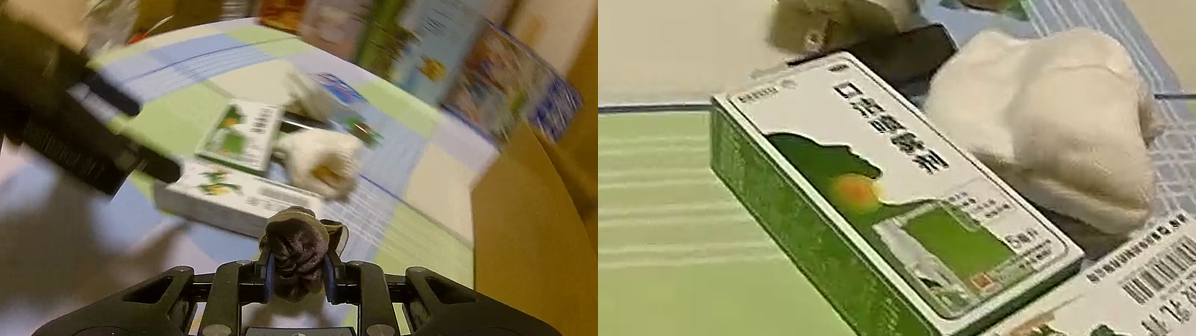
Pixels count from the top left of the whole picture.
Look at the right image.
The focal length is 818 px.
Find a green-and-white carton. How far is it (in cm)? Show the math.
Location: (888, 195)
Edge pixels: (800, 268), (947, 139)
Apparent size = √((947 - 800)² + (268 - 139)²) = 196 px
True size ≈ 6.0 cm
Distance = focal length × true size / apparent size = 818 × 6.0 / 196 = 25.0 cm
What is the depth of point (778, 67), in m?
0.307
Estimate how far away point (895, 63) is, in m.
0.308
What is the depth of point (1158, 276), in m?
0.222
